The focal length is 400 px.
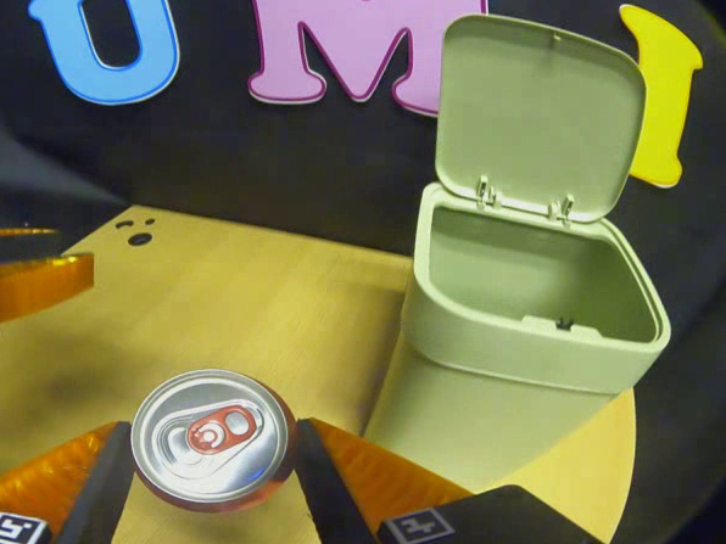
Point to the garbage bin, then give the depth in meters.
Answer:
[520, 338], 0.208 meters

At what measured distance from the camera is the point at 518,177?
0.340m

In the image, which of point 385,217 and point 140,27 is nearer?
point 140,27

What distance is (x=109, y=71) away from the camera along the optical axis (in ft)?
1.533

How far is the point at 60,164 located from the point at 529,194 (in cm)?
92.6

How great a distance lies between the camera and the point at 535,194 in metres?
0.346

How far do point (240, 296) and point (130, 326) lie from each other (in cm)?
18.6

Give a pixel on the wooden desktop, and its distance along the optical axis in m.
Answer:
(210,302), 0.587 m

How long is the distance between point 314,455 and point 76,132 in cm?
82.0

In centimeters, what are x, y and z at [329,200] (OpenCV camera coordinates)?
(-5.3, -13.8, 66.1)

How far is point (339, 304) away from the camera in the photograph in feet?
2.008

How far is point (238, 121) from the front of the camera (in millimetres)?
553

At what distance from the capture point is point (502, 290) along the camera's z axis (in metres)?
0.442

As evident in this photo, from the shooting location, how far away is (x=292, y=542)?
297mm

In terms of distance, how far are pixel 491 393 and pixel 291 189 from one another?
1.742ft

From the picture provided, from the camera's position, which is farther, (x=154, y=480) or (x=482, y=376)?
(x=482, y=376)

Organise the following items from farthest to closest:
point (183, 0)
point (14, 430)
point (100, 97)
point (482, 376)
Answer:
point (100, 97), point (183, 0), point (14, 430), point (482, 376)

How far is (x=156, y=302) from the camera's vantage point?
572mm

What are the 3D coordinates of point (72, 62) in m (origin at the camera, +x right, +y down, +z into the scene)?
(-0.455, -0.430, 0.446)

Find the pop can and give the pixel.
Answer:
(212, 438)
